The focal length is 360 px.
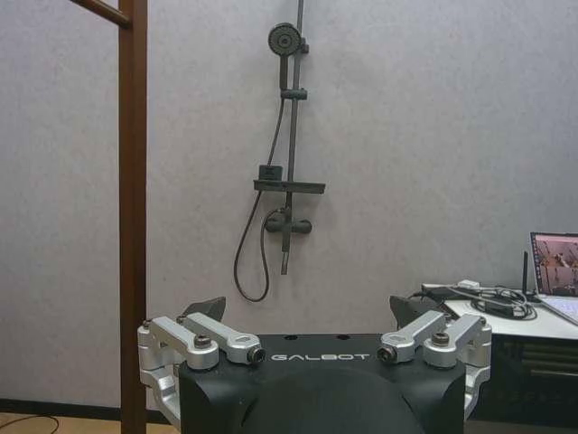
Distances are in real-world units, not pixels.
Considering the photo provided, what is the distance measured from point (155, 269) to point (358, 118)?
108.3 centimetres

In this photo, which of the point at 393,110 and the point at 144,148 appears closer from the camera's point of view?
the point at 144,148

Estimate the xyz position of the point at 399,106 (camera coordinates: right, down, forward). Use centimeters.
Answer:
(44.4, -47.7, 144.2)

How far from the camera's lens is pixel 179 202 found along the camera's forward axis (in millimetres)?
1523

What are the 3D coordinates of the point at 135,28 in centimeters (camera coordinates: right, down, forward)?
(-29.1, -36.7, 66.1)

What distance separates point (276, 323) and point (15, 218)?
1254 millimetres

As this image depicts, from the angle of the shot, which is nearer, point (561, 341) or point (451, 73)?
point (561, 341)

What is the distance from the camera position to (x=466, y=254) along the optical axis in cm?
148.6

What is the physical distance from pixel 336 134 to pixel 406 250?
1.872 feet

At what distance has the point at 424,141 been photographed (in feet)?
4.757

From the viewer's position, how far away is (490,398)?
4.282 ft

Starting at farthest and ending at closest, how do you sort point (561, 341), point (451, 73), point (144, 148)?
1. point (451, 73)
2. point (561, 341)
3. point (144, 148)

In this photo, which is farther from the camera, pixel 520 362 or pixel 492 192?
pixel 492 192

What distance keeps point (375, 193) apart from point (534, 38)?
868 mm

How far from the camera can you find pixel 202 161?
150.2 centimetres

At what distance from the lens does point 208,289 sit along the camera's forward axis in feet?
5.096

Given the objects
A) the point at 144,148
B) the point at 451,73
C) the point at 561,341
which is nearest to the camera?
the point at 144,148

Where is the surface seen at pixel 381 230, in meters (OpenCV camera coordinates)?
(0.382, 0.029, 1.493)

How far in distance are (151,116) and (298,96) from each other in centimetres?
63.1

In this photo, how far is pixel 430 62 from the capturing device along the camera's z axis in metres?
1.419

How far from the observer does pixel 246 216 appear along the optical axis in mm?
1515

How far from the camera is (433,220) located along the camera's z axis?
147.9 centimetres

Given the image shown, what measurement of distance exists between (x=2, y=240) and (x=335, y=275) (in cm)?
149.8
